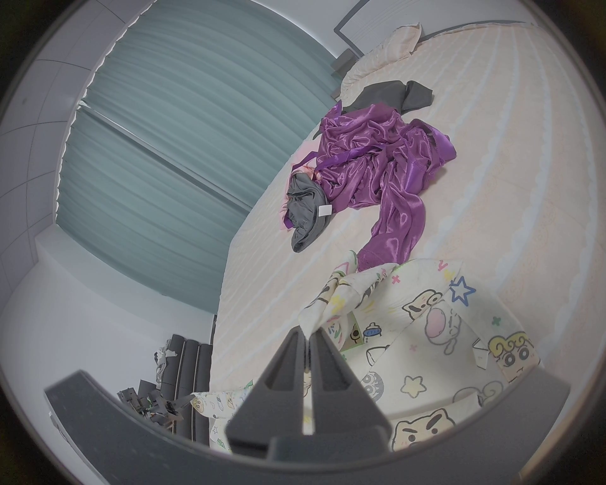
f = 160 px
> Give me the depth of the spot at pixel 210,195.
A. 208.6cm B. 139.6cm C. 62.5cm D. 93.4cm
B. 139.6cm
> Tell me: the spot at pixel 235,111 or the spot at pixel 229,289, which is nearer the camera?
A. the spot at pixel 229,289 B. the spot at pixel 235,111
A. the spot at pixel 229,289
> Find which of the spot at pixel 261,249 and the spot at pixel 165,139 lies farther from the camera.
A. the spot at pixel 261,249 B. the spot at pixel 165,139
B. the spot at pixel 165,139
> Which is further off, the spot at pixel 321,188 or the spot at pixel 217,163?
A. the spot at pixel 217,163 B. the spot at pixel 321,188
A. the spot at pixel 217,163
